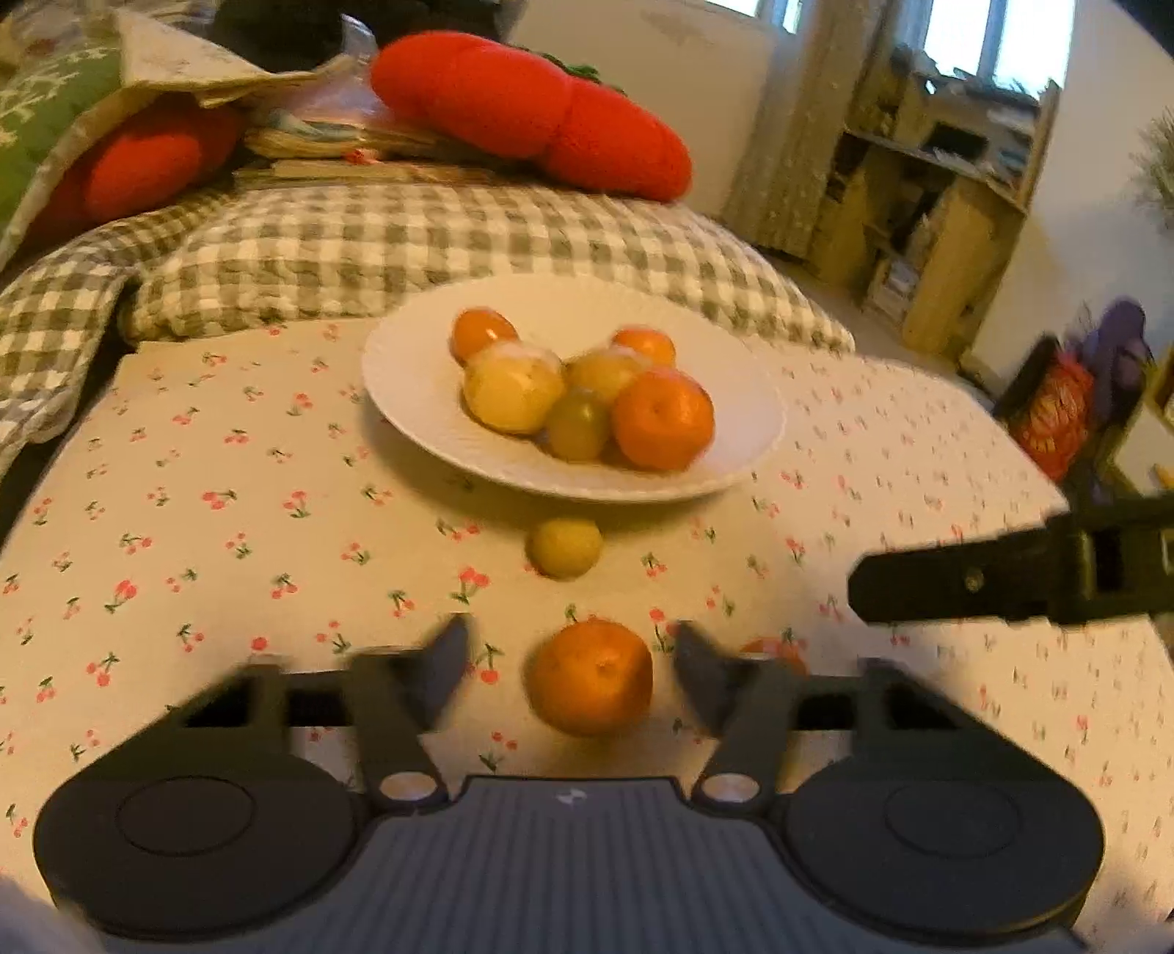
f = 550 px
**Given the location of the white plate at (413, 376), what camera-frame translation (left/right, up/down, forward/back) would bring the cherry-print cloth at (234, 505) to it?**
77 millimetres to the right, 62 millimetres up, 36 millimetres forward

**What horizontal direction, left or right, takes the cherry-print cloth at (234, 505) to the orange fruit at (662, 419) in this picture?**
right

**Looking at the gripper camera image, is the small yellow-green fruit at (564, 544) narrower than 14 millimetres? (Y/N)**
N

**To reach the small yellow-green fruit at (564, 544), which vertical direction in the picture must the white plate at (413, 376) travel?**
down

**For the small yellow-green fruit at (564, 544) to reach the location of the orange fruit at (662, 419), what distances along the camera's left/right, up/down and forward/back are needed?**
38 millimetres to the right, 48 millimetres up, 2 millimetres forward

